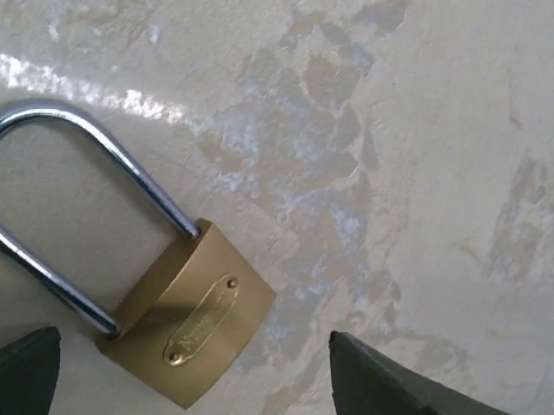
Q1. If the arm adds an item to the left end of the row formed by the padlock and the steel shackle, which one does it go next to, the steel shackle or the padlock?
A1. The steel shackle

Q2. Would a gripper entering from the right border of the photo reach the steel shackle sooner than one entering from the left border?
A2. No

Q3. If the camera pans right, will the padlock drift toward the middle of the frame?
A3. No

